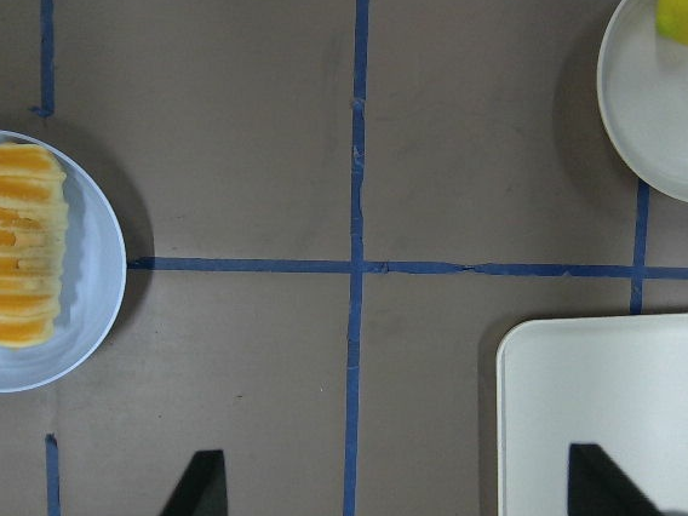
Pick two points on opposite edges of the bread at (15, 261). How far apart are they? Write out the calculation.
Physical size: about 15.0 cm
Edges: (15, 144), (15, 348)
Apparent size = 348 - 144 = 204 px
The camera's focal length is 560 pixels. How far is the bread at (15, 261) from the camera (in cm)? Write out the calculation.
Distance from the camera = focal length * physical size / apparent size = 560 * 15.0 / 204 = 41.2 cm
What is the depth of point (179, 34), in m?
0.437
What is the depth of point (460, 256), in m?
0.464
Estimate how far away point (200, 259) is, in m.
0.455
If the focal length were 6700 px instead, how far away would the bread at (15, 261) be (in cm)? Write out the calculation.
Distance from the camera = focal length * physical size / apparent size = 6700 * 15.0 / 204 = 492.6 cm
